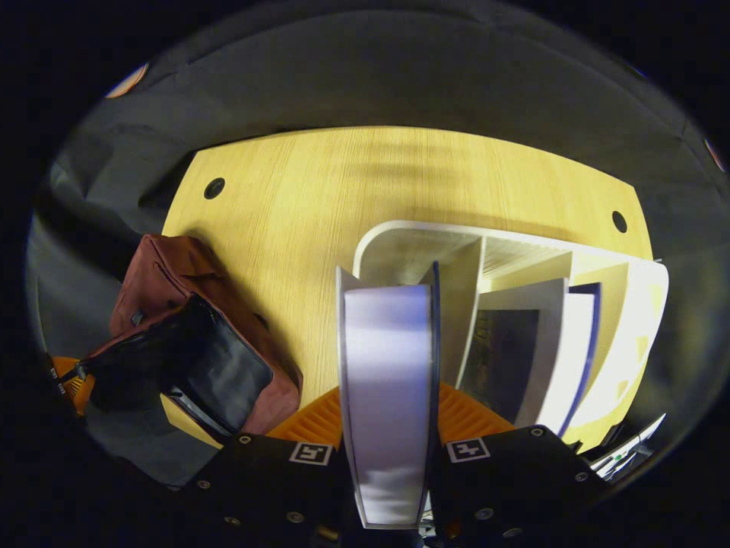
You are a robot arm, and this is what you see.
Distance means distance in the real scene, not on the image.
The distance of point <499, 137> from point <243, 123> is about forty-eight centimetres.
The camera's distance to point <188, 232> comes out to forty-one centimetres.
A string stretched from point <376, 323> to point <188, 232> would measure fifty-one centimetres.
As far as I can tell, point <376, 323> is ten centimetres from the camera.
A straight line from point <419, 167> to point <284, 220> would be twenty-four centimetres long.
